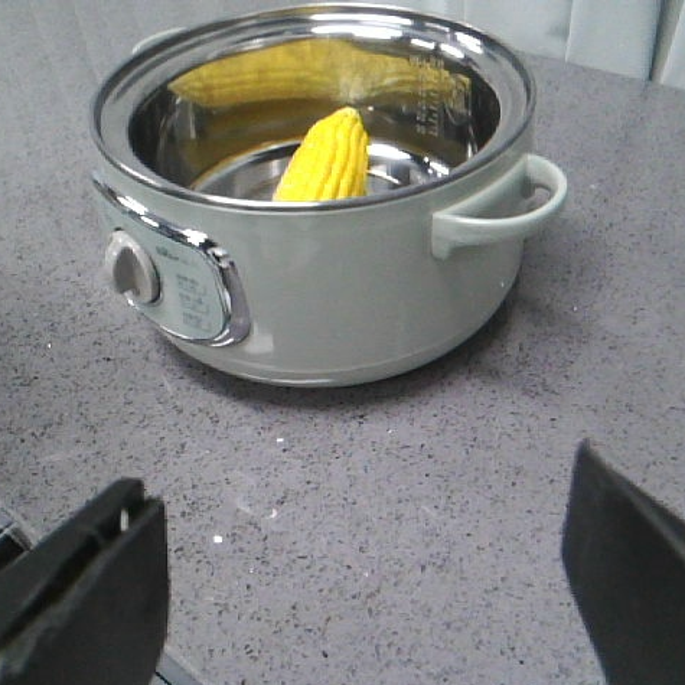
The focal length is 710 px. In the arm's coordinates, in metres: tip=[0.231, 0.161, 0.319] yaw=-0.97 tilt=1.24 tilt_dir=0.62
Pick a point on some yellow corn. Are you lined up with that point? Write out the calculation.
Yellow corn: pixel (323, 155)
Spot straight below the gripper: below the image
Error right in the image ≈ -0.025 m
Error up in the image ≈ 0.321 m
Image right, in the arm's axes = (cos(yaw), sin(yaw)) = (cos(-0.97), sin(-0.97)) = (0.565, -0.825)
Image up, in the arm's axes = (-sin(yaw), cos(yaw)) = (0.825, 0.565)
Move = error right * image right + error up * image up = -0.025 * (0.565, -0.825) + 0.321 * (0.825, 0.565) = (0.251, 0.202) m
Goal = tip + move = (0.231, 0.161) + (0.251, 0.202) = (0.482, 0.363) m
Length of the move = sqrt(0.251^2 + 0.202^2) = 0.322 m
Lined up (within 0.02 m)? 0.322 >= 0.02, so no
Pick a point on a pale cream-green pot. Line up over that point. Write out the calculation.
Pale cream-green pot: pixel (323, 287)
Spot straight below the gripper: below the image
Error right in the image ≈ -0.022 m
Error up in the image ≈ 0.198 m
Image right, in the arm's axes = (cos(yaw), sin(yaw)) = (cos(-0.97), sin(-0.97)) = (0.565, -0.825)
Image up, in the arm's axes = (-sin(yaw), cos(yaw)) = (0.825, 0.565)
Move = error right * image right + error up * image up = -0.022 * (0.565, -0.825) + 0.198 * (0.825, 0.565) = (0.151, 0.130) m
Goal = tip + move = (0.231, 0.161) + (0.151, 0.130) = (0.382, 0.291) m
Length of the move = sqrt(0.151^2 + 0.130^2) = 0.199 m
Lined up already (within 0.02 m)? 0.199 >= 0.02, so no
